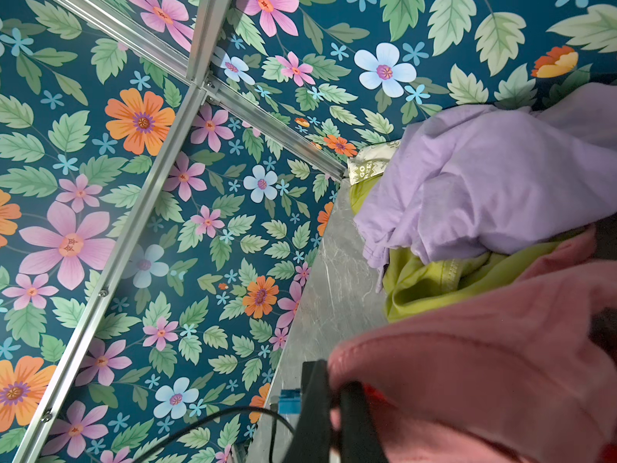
Would you say the spot at column 342, row 64 sits under 23 centimetres away from the camera? Yes or no?
=> No
what is distance of the spot at column 570, row 137 to the camera
Round it. Write numbers in words.
=> Twenty centimetres
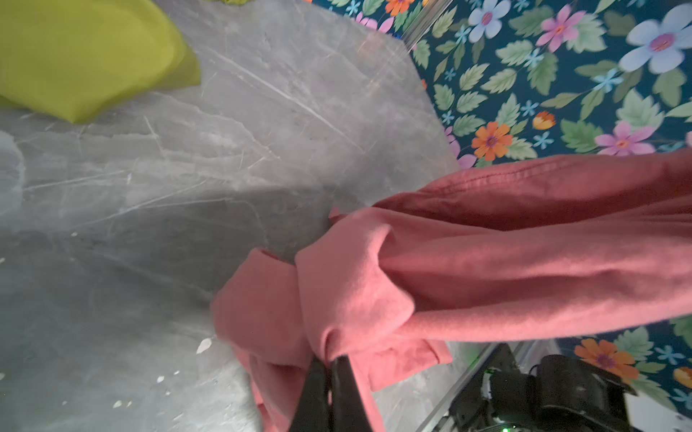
Would you say the spot at column 119, row 127 sits under 10 centimetres away from the camera? Yes or no?
=> No
what is distance of the spot at column 425, row 397 to the camera
Round it. Write numbers in words.
=> Thirty-three centimetres
